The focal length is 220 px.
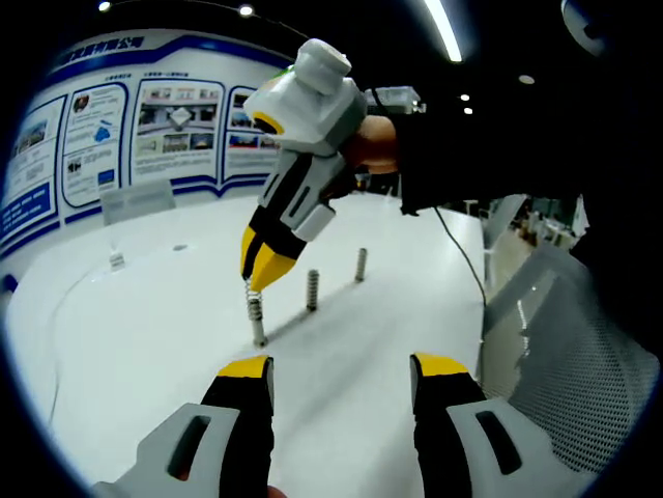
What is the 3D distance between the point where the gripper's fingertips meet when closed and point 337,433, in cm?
9.0

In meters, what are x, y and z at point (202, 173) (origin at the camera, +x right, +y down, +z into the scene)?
(-1.367, -0.819, 1.807)

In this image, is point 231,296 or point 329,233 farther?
point 329,233

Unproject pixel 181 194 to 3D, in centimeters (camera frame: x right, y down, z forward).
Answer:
(-153.0, -59.2, 170.1)

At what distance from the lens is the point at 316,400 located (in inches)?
6.54

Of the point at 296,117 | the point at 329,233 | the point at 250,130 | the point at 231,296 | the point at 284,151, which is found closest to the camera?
the point at 296,117

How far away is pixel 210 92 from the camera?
1466mm

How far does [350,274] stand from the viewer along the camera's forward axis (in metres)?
0.40

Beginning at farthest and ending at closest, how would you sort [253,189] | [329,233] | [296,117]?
[253,189] → [329,233] → [296,117]

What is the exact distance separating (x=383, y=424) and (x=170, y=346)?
24.0 cm

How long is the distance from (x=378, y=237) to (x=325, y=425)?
0.55m

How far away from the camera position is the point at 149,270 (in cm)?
31.6

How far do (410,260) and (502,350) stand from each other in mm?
302

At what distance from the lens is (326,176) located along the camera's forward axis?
0.480 ft

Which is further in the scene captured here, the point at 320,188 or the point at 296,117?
the point at 320,188

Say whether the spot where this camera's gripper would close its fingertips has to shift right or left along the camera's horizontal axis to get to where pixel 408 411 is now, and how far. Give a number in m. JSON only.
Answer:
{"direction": "right", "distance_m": 0.062}

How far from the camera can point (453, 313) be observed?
12.09 inches

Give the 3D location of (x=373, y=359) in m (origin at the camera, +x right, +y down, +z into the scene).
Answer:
(0.039, 0.114, 0.220)

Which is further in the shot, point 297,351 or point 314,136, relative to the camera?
point 297,351

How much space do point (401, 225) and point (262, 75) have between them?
2454 millimetres

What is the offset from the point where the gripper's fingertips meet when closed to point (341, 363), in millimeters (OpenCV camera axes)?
(0, 56, 97)

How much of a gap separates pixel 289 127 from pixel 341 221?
65.2 cm

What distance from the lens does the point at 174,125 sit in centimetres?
134.0

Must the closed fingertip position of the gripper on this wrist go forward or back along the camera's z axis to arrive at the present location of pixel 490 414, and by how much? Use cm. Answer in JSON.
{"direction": "back", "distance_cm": 7.1}

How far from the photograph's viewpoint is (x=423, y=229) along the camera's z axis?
796 millimetres

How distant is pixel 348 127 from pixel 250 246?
12.7 cm

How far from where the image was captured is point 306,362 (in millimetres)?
208
